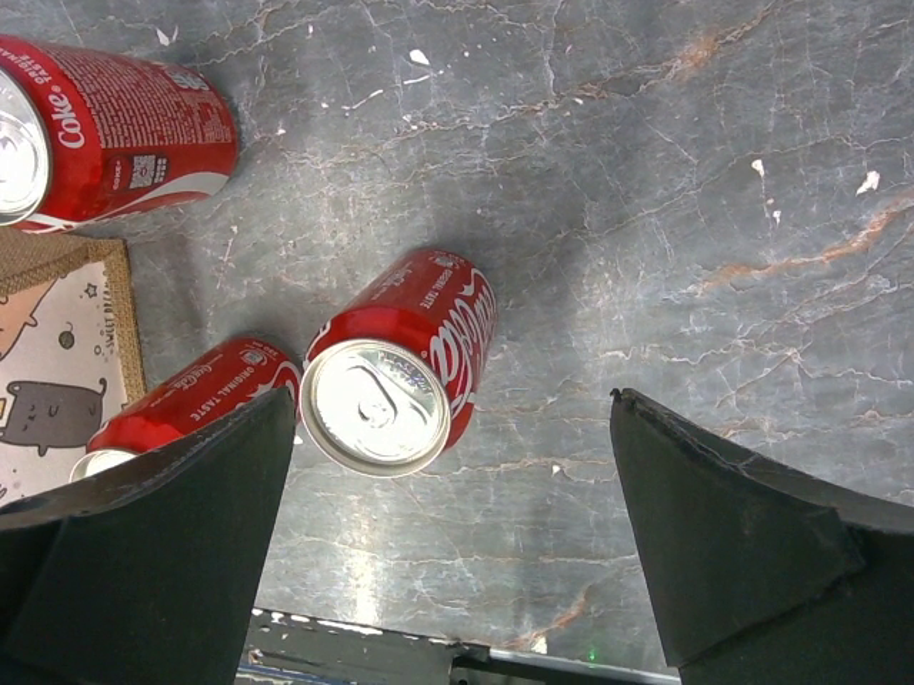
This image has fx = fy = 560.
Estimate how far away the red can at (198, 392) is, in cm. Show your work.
Actual span ~ 10.2 cm
Edge pixels: (99, 431), (289, 357)
Span in the image = sqrt((289 - 99)**2 + (431 - 357)**2) = 204 px
Depth = focal length * actual span / span in the image = 560 * 10.2 / 204 = 28.0 cm
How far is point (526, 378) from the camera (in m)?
0.304
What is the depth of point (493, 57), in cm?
24.8
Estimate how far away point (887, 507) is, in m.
0.072
